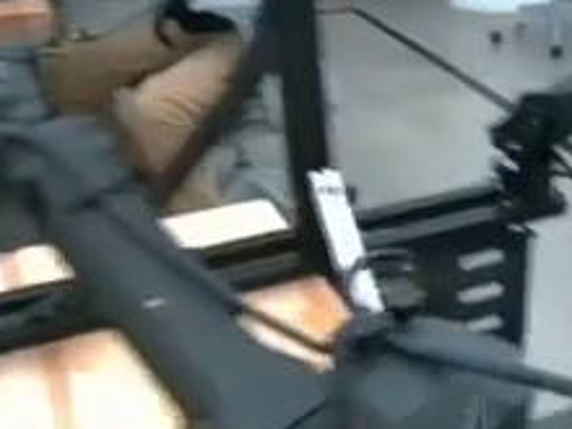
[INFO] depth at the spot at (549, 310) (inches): 96.6
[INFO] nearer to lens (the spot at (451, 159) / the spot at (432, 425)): spot at (432, 425)
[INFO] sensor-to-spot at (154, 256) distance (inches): 17.4
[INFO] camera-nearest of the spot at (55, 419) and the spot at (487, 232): spot at (55, 419)
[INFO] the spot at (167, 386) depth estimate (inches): 16.1
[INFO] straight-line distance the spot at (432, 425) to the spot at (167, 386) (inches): 13.2
